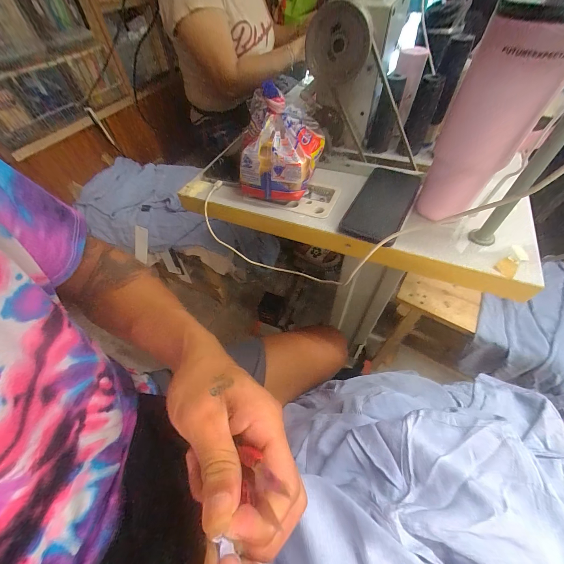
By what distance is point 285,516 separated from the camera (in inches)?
5.82

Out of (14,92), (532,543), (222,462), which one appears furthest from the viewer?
(14,92)

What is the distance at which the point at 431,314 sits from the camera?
2.009ft

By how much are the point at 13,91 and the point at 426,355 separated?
4.586 feet

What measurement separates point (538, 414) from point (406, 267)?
0.267m

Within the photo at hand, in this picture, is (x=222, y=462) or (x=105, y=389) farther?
(x=105, y=389)

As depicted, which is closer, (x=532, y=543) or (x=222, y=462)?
(x=222, y=462)

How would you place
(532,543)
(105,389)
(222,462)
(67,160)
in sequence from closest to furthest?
(222,462)
(532,543)
(105,389)
(67,160)

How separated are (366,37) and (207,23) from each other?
16.22 inches

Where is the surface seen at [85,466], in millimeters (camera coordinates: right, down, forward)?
(-193, 181, 252)

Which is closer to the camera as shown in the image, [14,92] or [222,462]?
[222,462]

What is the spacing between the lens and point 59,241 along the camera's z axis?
0.249 metres

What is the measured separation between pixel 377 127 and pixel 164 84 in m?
0.741

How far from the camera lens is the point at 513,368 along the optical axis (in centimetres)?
55.8

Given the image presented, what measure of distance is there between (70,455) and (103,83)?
3.174 ft

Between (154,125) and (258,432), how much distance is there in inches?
41.79

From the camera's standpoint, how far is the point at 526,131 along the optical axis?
26.4cm

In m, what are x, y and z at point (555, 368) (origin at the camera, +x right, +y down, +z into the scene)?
(0.545, 0.172, 0.509)

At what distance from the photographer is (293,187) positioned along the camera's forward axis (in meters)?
0.384

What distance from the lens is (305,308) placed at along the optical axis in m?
1.121

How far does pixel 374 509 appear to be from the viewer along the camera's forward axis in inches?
8.09

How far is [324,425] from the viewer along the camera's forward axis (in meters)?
0.309

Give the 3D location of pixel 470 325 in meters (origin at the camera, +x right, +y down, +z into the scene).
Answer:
(0.429, 0.098, 0.581)
